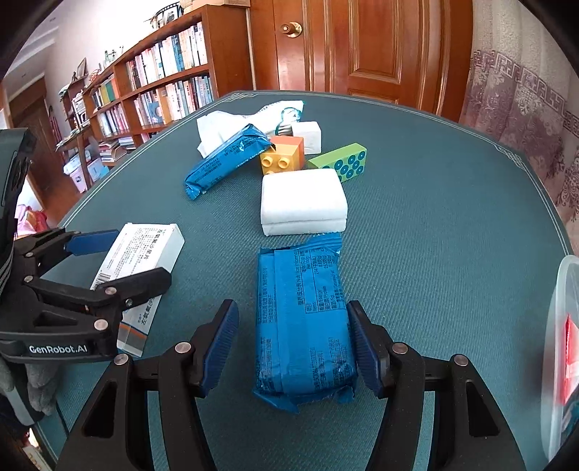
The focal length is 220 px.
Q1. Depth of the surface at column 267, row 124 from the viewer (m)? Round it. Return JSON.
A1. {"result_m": 0.22}

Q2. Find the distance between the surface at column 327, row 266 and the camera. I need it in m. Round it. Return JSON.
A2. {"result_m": 0.12}

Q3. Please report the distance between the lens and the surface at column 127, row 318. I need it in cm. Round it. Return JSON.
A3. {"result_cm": 11}

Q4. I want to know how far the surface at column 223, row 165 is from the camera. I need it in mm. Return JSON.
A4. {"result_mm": 188}

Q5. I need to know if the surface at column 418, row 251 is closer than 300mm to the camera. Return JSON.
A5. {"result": true}

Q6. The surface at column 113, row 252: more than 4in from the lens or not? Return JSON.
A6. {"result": true}

